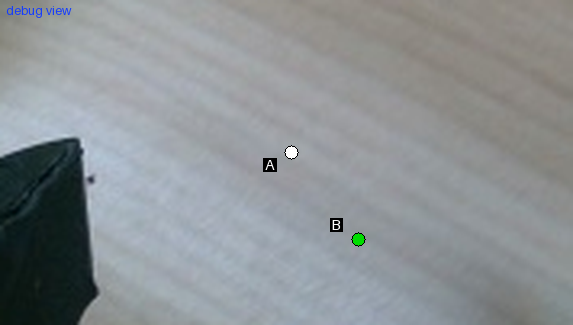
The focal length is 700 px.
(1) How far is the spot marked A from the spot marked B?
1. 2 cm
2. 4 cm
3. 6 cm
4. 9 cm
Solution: 1
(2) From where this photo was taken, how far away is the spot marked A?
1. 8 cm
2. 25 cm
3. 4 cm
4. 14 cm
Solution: 4
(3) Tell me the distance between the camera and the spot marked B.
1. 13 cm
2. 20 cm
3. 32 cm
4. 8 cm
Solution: 1
